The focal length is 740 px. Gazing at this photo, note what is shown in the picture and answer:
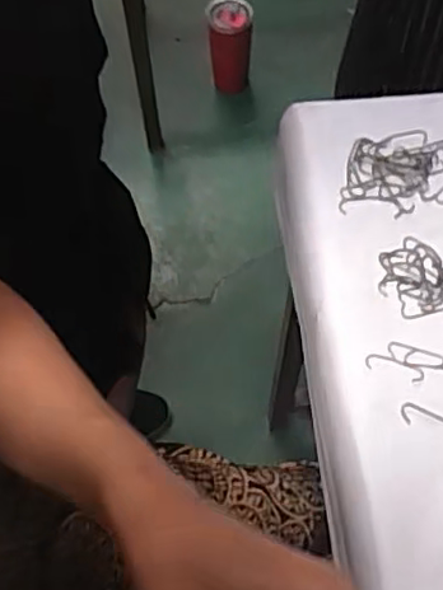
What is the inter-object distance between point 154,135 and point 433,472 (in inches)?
44.81

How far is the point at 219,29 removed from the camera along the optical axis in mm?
1475

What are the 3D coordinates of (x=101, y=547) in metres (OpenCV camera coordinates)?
(-0.089, 0.188, 0.529)

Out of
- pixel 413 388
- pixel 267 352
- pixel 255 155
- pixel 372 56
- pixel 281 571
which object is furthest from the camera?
pixel 255 155

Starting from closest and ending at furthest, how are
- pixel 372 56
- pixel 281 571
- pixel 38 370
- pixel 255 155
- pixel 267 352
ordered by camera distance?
pixel 281 571
pixel 38 370
pixel 372 56
pixel 267 352
pixel 255 155

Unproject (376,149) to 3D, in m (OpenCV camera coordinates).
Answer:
(0.120, -0.110, 0.586)

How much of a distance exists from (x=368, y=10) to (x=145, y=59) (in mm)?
751

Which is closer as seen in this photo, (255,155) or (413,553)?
(413,553)

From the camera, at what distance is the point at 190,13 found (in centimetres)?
158.7

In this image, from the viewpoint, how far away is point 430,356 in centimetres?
51.1

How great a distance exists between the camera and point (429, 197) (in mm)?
570

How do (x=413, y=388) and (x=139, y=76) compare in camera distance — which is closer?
(x=413, y=388)

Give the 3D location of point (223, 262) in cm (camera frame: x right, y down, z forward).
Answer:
(0.4, -5.6, 137.0)

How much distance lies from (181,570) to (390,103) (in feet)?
1.516

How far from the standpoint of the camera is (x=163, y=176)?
5.055 ft

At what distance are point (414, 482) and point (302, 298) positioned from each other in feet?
0.519

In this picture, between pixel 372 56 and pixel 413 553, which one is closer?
pixel 413 553

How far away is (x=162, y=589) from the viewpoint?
0.246m

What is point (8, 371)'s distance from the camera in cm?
35.3

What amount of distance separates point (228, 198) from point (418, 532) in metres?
1.171

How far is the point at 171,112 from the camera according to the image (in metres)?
1.568

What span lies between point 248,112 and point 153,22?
27.1 cm

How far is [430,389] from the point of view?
1.641 feet
